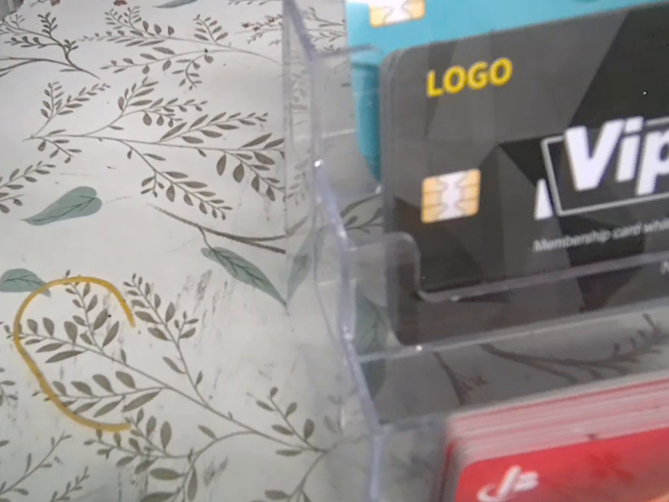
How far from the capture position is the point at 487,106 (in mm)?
115

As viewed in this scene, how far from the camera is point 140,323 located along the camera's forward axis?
0.184 metres

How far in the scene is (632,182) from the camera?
12.9cm

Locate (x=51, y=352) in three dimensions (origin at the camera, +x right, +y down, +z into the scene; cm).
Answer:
(-9.5, 3.2, 17.3)

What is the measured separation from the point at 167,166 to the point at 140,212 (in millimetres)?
27

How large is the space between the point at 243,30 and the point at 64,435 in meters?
0.227

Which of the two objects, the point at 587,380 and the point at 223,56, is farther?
the point at 223,56

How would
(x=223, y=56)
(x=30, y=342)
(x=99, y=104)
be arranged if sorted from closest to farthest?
(x=30, y=342), (x=99, y=104), (x=223, y=56)

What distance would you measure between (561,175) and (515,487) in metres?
0.056

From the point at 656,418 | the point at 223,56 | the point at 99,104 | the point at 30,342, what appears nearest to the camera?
the point at 656,418

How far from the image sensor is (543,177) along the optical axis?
12.3 centimetres

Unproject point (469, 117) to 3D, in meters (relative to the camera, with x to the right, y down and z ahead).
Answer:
(0.023, -0.023, 0.115)

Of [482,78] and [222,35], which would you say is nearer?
[482,78]

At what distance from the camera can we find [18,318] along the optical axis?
180mm

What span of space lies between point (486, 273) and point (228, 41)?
22.6 cm

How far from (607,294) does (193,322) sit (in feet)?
0.376

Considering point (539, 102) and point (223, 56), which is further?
point (223, 56)

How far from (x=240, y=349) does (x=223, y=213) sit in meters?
0.060

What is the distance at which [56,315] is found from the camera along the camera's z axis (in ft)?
0.600

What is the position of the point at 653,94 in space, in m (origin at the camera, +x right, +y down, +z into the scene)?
(0.056, -0.027, 0.124)

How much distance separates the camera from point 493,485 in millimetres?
110

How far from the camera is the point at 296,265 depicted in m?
0.205

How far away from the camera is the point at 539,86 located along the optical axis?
0.117 metres
